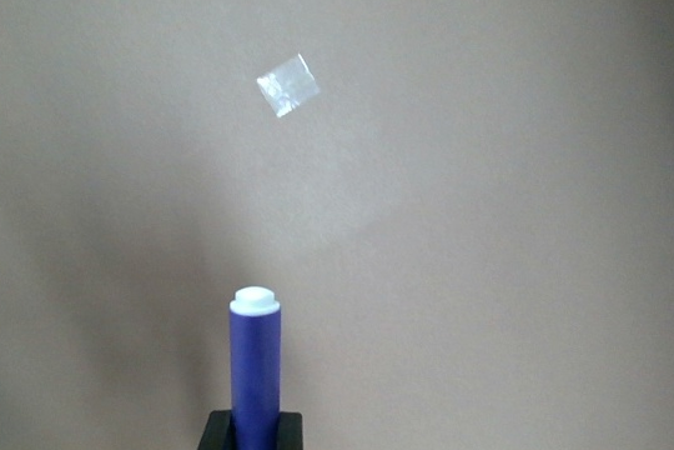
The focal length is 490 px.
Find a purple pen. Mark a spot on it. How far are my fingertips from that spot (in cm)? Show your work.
Where the fingertips would meet: pixel (254, 442), depth ≈ 16.4 cm
Purple pen: pixel (255, 391), depth ≈ 14.5 cm
Ahead = object depth - fingertip depth = 14.5 - 16.4 = -1.9 cm
Right of the fingertips ≈ 0.1 cm
Down from the fingertips ≈ -2.2 cm
Total distance = √(ahead² + right² + down²) = √((-1.9)² + 0.1² + (-2.2)²) = 2.9 cm
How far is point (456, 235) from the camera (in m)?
0.292
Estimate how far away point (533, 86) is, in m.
0.283
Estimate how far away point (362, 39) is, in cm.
27.1
